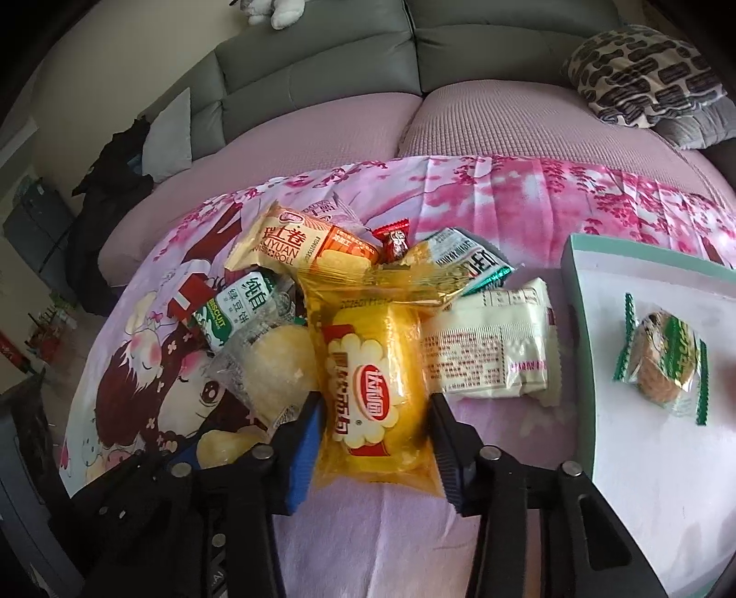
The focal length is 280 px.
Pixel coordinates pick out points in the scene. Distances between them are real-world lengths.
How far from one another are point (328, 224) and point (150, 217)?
83.3 centimetres

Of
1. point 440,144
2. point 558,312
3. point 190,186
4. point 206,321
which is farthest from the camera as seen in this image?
point 190,186

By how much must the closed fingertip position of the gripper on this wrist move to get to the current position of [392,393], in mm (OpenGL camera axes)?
(5, 13, 35)

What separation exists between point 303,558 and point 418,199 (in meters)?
0.277

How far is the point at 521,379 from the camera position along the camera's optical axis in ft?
0.383

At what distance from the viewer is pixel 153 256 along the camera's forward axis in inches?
13.73

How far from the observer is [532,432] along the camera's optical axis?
0.381ft

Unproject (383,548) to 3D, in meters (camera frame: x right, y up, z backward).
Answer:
(0.005, -0.107, -0.104)

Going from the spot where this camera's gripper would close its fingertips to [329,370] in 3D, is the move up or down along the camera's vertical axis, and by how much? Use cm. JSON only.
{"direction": "up", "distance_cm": 2.0}

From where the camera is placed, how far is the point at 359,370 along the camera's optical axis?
0.316 feet

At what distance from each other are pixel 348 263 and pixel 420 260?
0.046 m

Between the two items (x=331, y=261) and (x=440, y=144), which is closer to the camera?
(x=331, y=261)

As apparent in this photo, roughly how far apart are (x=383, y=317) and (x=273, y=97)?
1.020m

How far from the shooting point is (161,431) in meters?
0.174

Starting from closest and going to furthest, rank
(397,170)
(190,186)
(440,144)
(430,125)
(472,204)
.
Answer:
(472,204), (397,170), (440,144), (430,125), (190,186)

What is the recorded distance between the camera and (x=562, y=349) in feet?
0.436

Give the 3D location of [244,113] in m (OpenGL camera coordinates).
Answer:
(-0.476, 0.782, -0.749)

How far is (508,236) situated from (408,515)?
0.622ft

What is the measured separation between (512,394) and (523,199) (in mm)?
172

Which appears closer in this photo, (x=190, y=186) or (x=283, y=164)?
(x=283, y=164)

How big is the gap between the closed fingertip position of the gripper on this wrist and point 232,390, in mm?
86

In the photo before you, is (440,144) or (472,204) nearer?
(472,204)

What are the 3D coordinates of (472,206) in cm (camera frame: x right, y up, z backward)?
(8.2, 9.8, -21.1)

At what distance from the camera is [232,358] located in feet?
0.499

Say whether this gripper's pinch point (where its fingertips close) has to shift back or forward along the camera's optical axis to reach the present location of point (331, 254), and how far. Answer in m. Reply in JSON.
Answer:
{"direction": "forward", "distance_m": 0.045}

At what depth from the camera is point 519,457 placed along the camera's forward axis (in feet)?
0.366

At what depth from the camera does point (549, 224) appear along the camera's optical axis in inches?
7.01
